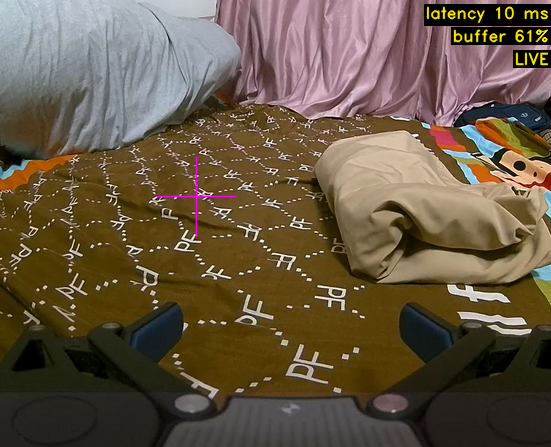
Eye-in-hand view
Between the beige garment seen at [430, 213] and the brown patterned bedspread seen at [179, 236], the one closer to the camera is the beige garment.
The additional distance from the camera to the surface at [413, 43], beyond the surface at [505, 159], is 36.2 centimeters.
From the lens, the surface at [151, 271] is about 29.2 centimeters away.
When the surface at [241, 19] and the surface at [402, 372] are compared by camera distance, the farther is the surface at [241, 19].
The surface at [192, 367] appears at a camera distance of 20.3 centimeters.
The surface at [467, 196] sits 30.1 centimeters from the camera.
